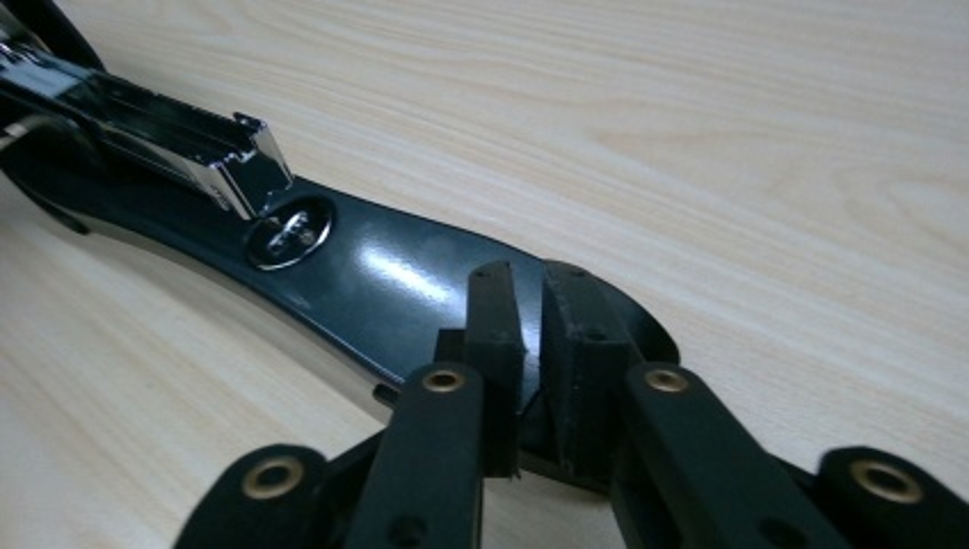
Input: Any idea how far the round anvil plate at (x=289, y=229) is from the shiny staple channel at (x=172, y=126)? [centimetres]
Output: around 4.0 cm
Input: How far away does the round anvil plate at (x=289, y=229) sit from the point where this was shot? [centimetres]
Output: around 13.5 cm
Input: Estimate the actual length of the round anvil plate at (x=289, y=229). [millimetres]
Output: around 25 mm
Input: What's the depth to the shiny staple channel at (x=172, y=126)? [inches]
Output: around 5.1 in
